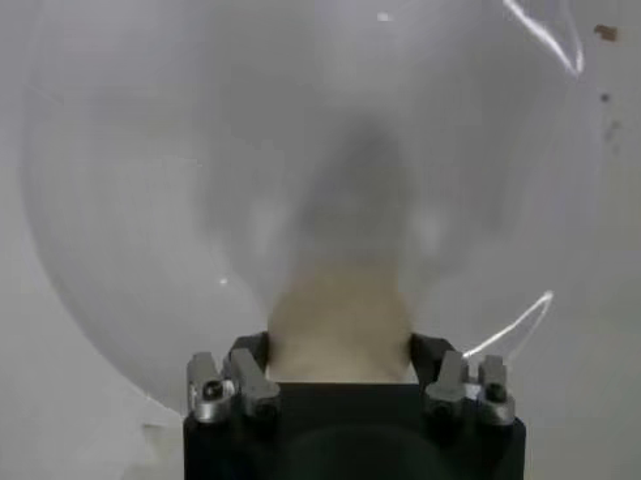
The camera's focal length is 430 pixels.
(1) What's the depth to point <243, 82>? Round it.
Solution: ~24 centimeters
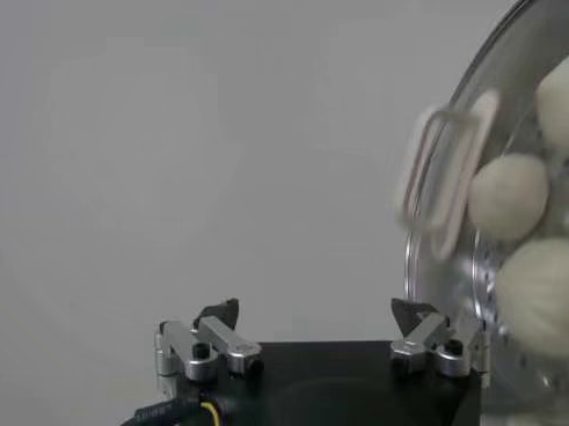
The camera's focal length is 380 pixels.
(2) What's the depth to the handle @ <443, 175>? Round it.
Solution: ~39 centimeters
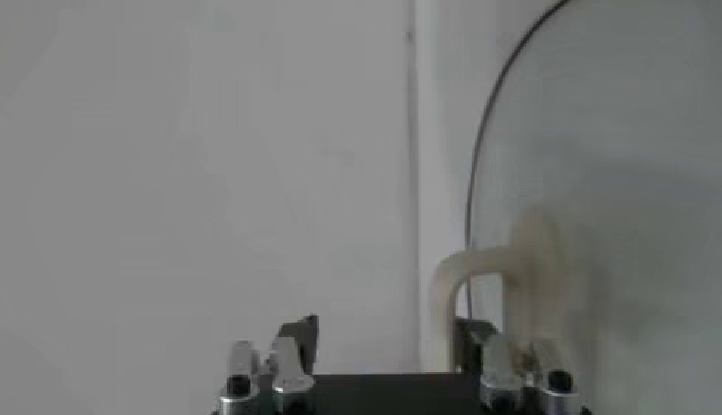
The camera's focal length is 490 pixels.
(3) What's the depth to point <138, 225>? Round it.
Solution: ~48 centimeters
